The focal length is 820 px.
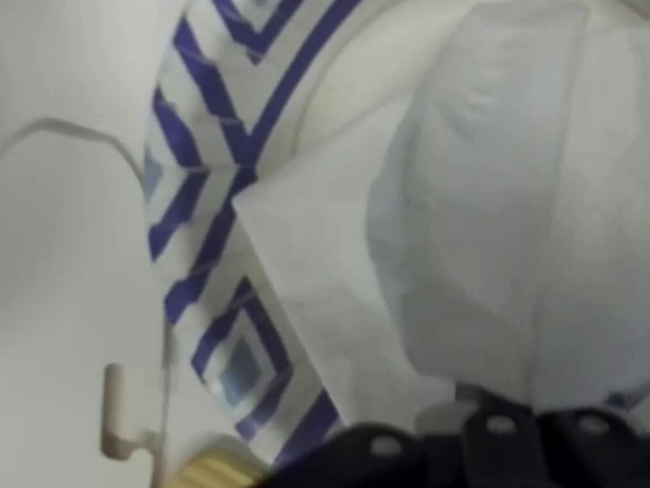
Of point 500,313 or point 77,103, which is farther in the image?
point 77,103

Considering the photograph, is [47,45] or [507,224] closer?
[507,224]

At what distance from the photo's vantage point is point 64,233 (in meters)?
0.223

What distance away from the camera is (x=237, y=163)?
0.187m

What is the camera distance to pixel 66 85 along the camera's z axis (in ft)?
0.703

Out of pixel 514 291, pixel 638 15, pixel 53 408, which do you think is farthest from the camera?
pixel 53 408

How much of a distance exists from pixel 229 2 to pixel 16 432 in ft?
0.476

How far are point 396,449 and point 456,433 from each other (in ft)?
0.061

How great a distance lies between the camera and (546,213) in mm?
143

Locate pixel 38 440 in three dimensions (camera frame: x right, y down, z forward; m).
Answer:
(-0.084, 0.058, 0.241)

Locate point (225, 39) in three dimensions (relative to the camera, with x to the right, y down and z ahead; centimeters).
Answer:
(-2.1, -4.2, 17.5)

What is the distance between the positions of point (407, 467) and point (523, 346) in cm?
3.8

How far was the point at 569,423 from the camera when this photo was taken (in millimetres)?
126

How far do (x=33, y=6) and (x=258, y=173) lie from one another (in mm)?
75

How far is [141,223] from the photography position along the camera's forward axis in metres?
0.216

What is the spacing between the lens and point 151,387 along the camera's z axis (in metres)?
0.227

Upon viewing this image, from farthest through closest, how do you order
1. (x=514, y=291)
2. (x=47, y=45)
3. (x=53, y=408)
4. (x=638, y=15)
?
(x=53, y=408) → (x=47, y=45) → (x=638, y=15) → (x=514, y=291)

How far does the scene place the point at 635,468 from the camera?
11.2cm

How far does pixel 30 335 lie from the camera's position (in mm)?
234

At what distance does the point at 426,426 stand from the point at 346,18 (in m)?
0.092

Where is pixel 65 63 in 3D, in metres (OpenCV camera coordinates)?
(-0.065, -0.045, 0.213)

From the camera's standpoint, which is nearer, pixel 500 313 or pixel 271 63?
pixel 500 313
